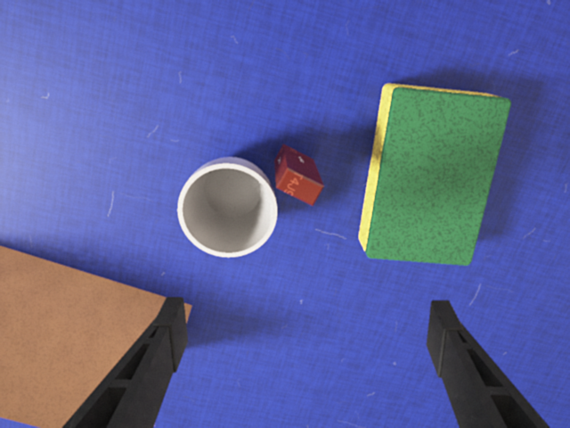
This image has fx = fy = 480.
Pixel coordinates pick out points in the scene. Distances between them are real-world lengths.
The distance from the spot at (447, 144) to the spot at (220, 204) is 12.4 cm.
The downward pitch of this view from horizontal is 70°.
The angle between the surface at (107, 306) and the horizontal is 67°.
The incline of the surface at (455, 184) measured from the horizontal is 0°.
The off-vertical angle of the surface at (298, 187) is 90°.
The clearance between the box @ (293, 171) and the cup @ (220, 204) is 0.4 cm.
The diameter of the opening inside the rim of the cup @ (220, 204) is 4.3 cm.
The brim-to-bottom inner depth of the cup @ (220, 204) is 3.5 cm.
